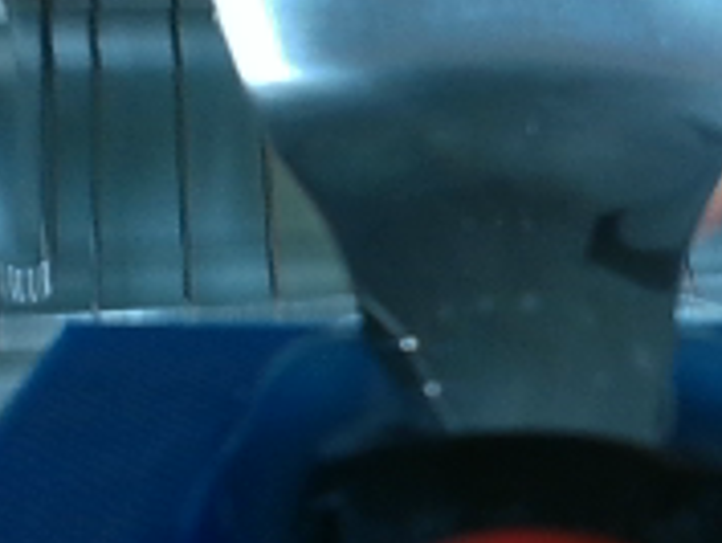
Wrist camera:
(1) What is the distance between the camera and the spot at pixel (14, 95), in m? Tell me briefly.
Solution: From the lens, the spot at pixel (14, 95) is about 0.308 metres away.
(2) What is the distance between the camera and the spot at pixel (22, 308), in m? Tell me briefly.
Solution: From the lens, the spot at pixel (22, 308) is about 0.258 metres away.
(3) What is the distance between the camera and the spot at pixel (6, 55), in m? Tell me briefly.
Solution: From the lens, the spot at pixel (6, 55) is about 0.313 metres away.
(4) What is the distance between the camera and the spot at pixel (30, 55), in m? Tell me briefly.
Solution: From the lens, the spot at pixel (30, 55) is about 0.314 metres away.
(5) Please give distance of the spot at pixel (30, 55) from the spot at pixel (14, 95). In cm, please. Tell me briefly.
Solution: The spot at pixel (30, 55) and the spot at pixel (14, 95) are 1.3 centimetres apart.
